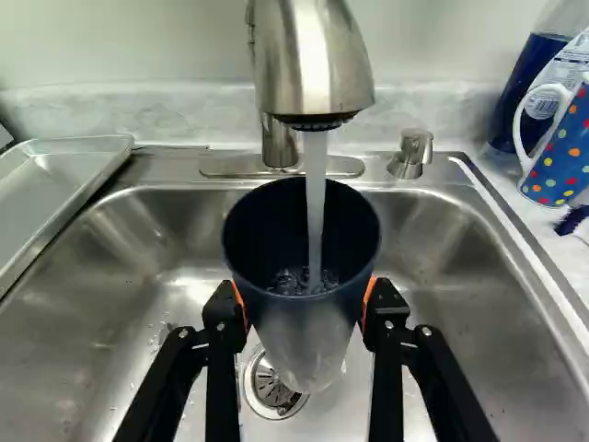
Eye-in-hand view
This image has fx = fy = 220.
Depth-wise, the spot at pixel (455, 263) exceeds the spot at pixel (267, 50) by 19.7 centimeters.
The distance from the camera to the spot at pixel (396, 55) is 32.3 centimeters.
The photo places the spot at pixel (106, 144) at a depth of 36.8 centimeters.
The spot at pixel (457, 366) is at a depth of 10.0 centimeters.
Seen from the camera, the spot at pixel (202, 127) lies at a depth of 38.2 centimeters.
